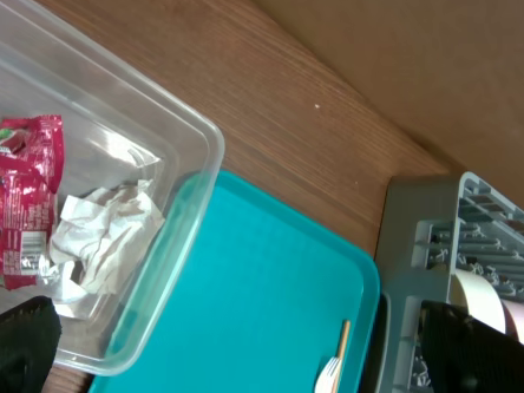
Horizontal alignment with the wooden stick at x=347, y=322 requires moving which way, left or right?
That's right.
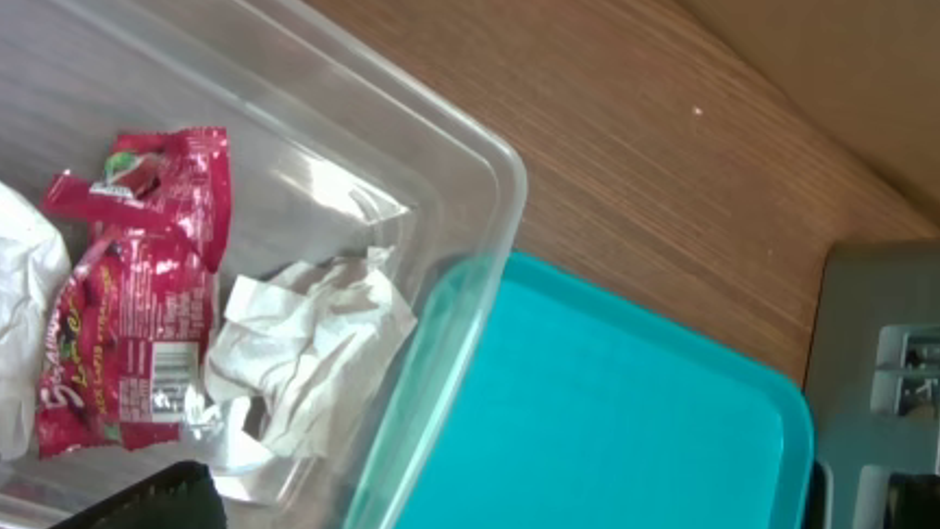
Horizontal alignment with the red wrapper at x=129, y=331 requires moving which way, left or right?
That's left.
